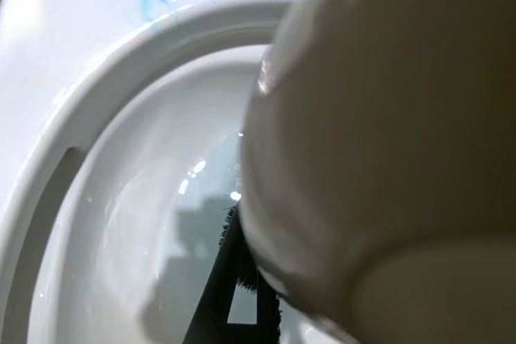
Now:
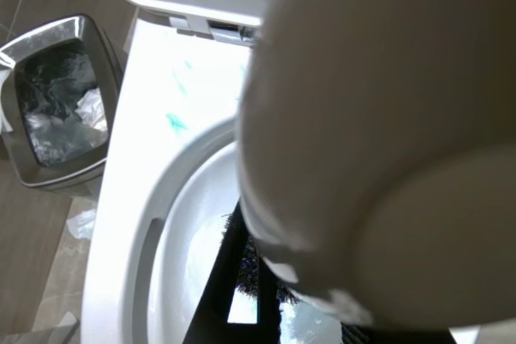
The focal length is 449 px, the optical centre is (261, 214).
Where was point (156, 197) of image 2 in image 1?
[78, 114]
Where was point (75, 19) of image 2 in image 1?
out of view
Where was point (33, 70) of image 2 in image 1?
out of view
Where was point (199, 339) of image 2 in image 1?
on the gripper
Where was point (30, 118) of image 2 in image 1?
out of view
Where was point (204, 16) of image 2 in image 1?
out of view
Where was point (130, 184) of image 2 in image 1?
[36, 74]
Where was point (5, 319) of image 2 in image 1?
out of view
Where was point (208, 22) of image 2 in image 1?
out of view
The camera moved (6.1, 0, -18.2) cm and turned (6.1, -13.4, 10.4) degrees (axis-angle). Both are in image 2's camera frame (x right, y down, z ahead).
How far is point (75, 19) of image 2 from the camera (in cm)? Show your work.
Match in image 1: out of view, so can't triangulate
Depth by eye ≈ 61.8 cm
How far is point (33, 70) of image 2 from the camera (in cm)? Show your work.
Match in image 1: out of view, so can't triangulate
Depth by eye ≈ 64.3 cm
